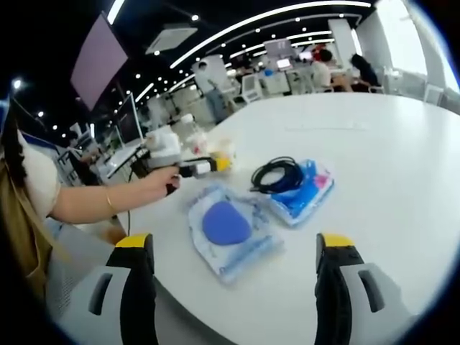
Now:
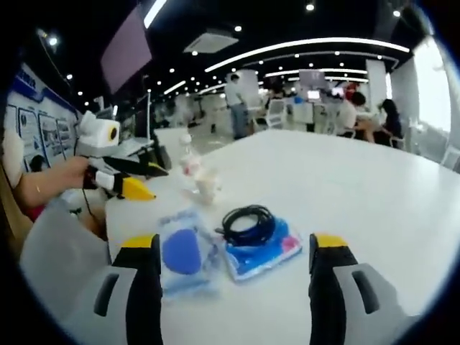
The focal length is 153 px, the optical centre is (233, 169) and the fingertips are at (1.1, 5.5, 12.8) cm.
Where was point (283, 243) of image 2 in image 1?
[316, 181]
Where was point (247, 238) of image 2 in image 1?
[283, 186]
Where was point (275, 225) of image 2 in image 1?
[301, 169]
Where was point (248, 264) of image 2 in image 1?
[296, 208]
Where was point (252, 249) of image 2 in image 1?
[293, 193]
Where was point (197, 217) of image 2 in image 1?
[224, 188]
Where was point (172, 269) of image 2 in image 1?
[222, 243]
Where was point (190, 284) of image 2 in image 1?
[252, 248]
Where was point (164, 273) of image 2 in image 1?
[216, 252]
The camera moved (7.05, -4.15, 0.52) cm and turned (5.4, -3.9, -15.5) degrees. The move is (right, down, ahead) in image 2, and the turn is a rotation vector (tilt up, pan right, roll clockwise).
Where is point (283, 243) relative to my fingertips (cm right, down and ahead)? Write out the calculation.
In image 1: (316, 181)
Lens distortion: too large to triangulate
Estimated depth ≈ 23.7 cm
Right of the camera ≈ 9.0 cm
Down from the camera ≈ 13.1 cm
Offset = (right, down, depth) - fingertips = (9.0, 13.1, 23.7) - (1.1, 5.5, 12.8) = (7.9, 7.6, 10.9) cm
Between the fingers? no
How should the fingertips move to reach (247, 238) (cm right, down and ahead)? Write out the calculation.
In image 1: (283, 186)
Lens distortion: small
Without the rotation = (283, 186) rotated by (-5.4, 3.9, 15.5) degrees = (287, 216)
Parallax in x = 287 - 247 = 40 px
Pixels from centre = 287 - 233 = 54 px
Depth = (focal length · move right - pixels from centre · move ahead) / parallax = (153 · 7.05 - 54 · 0.52) / 40 = (1078.65 - 28.08) / 40 = 1050.57 / 40 = 26.3 cm
Right of the camera ≈ 2.7 cm
Down from the camera ≈ 12.9 cm
Offset = (right, down, depth) - fingertips = (2.7, 12.9, 26.3) - (1.1, 5.5, 12.8) = (1.6, 7.4, 13.5) cm
Between the fingers? no
